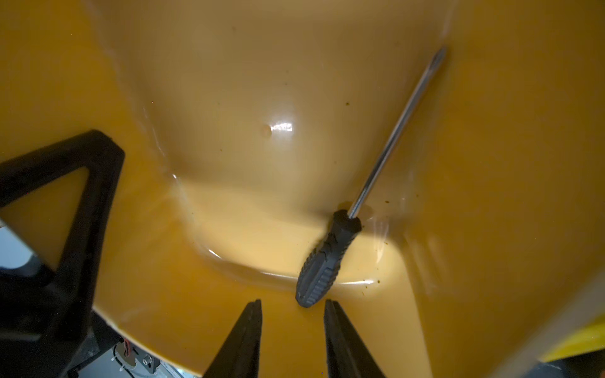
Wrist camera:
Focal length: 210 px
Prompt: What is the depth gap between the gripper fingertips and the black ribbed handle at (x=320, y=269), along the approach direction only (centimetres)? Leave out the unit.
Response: 3.7

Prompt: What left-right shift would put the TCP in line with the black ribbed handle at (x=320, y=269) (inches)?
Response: right by 0.6

